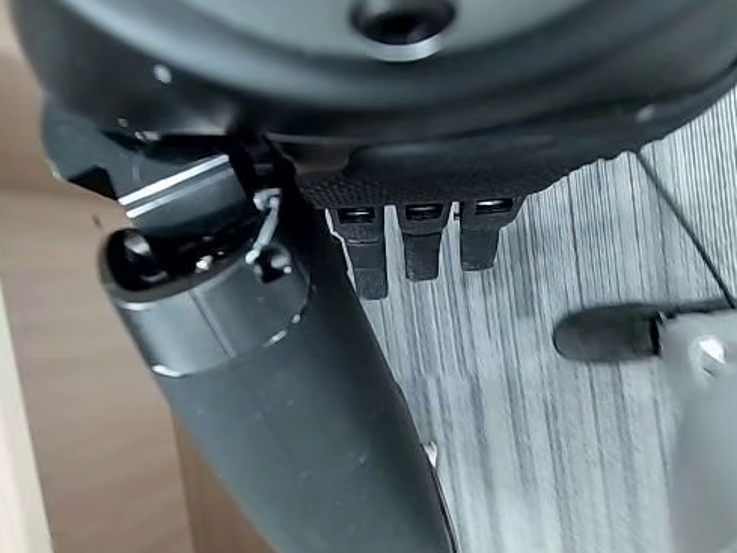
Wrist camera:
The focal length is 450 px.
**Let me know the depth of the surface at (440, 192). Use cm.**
7.7cm

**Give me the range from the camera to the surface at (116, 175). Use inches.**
2.3in

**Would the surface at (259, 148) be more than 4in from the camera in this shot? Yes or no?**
No

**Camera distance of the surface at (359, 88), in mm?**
48mm

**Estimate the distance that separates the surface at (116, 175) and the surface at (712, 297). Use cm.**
58.3cm

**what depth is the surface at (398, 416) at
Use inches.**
2.7in

